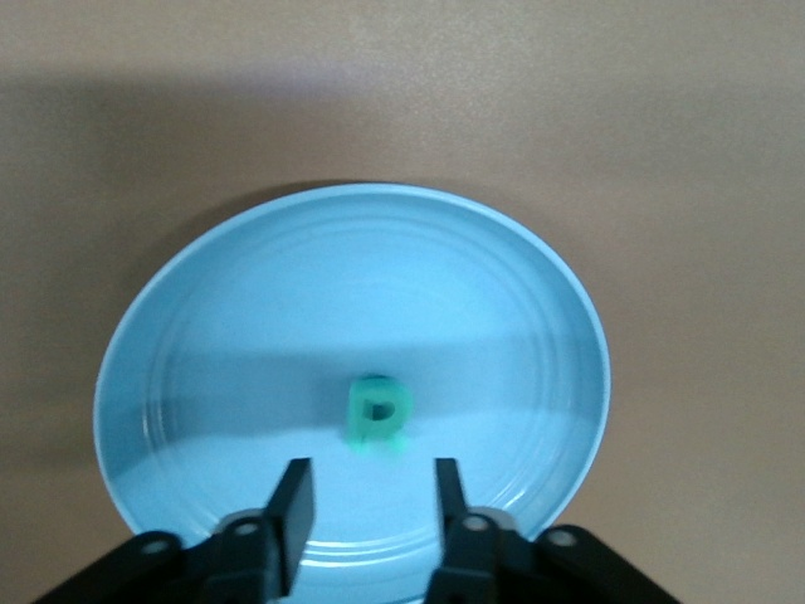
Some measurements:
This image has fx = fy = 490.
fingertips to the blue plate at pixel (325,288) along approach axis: 26 millimetres
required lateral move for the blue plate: Left
